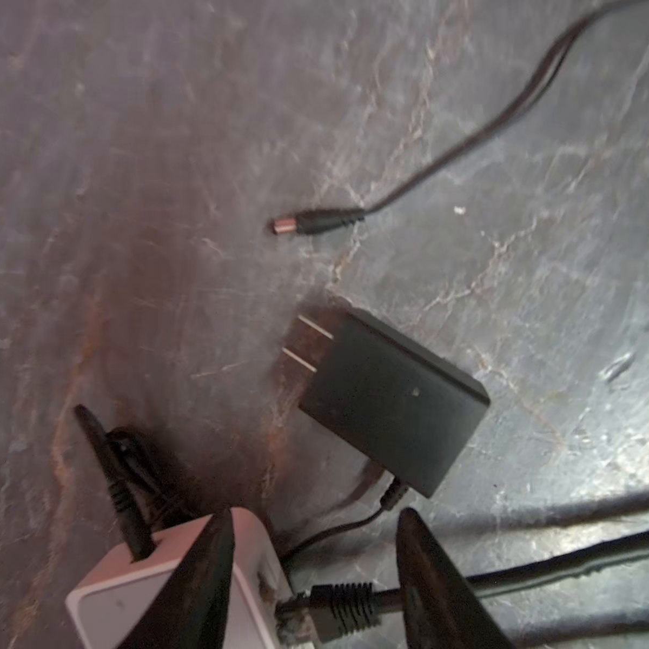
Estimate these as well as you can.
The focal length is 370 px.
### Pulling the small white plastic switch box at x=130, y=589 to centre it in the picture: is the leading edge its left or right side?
Right

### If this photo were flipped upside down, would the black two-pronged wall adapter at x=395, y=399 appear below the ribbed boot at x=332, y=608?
Yes

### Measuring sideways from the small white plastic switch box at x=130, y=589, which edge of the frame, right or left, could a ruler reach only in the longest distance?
Right

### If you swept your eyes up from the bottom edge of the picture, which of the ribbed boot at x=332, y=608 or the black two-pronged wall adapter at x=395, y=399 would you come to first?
The ribbed boot

